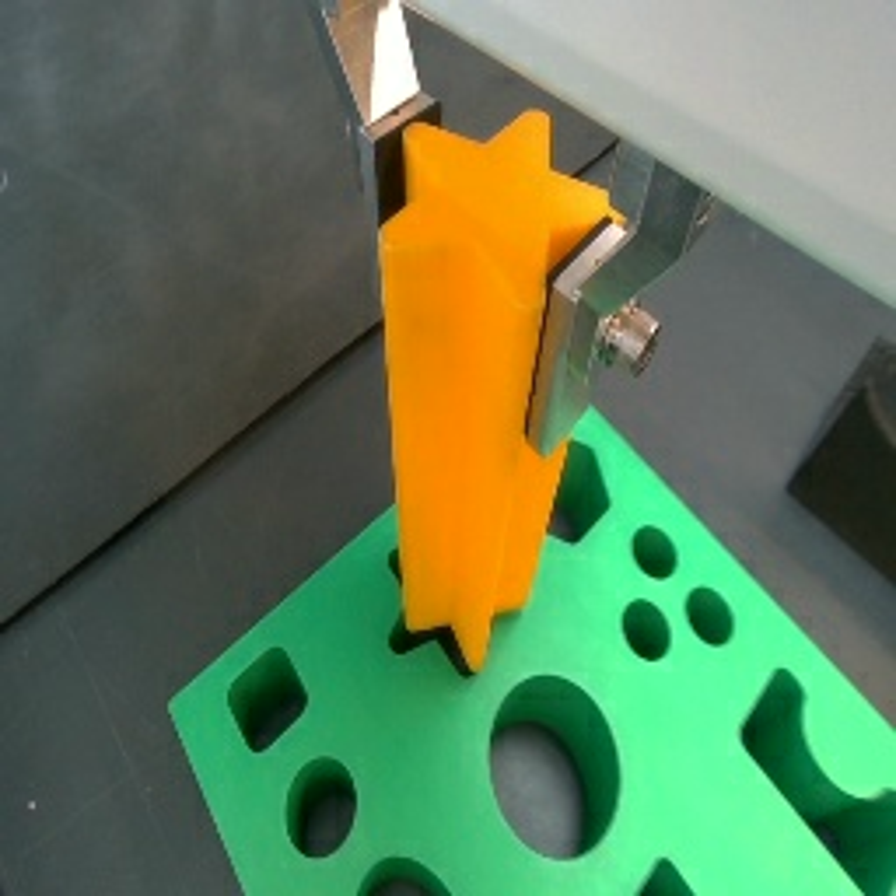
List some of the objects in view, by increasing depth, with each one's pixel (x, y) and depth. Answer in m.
green board with holes: [719, 750], 0.223 m
black plastic block: [848, 477], 0.314 m

